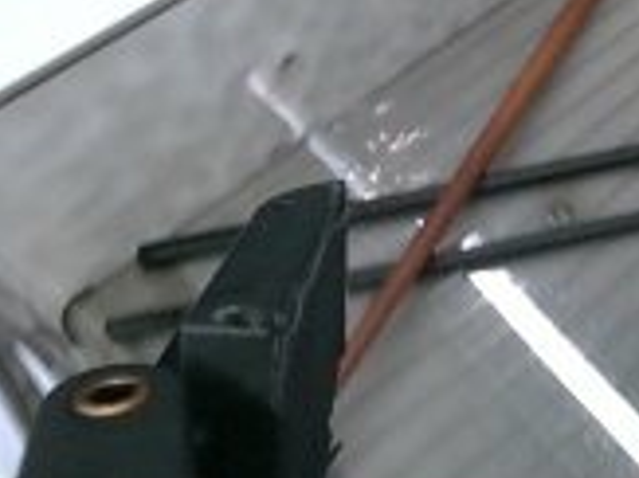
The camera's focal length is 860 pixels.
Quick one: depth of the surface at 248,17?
22.7 centimeters
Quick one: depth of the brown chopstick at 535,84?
25.5 centimeters
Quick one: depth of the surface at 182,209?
26.1 centimeters
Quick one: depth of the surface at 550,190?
24.4 centimeters
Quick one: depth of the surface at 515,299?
23.0 centimeters
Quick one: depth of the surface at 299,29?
24.0 centimeters
